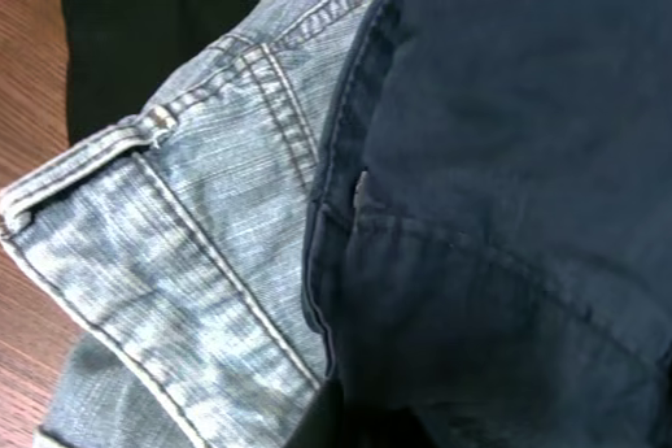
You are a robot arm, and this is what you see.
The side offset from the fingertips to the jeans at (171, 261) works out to 6.9 centimeters to the left.
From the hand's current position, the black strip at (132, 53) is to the left.
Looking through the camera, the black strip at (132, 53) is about 18.6 centimeters away.
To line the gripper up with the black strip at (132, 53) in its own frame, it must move 6.3 centimeters up.
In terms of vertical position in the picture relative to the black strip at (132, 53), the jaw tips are further down.
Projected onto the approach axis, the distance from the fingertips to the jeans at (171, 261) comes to 6.1 centimeters.
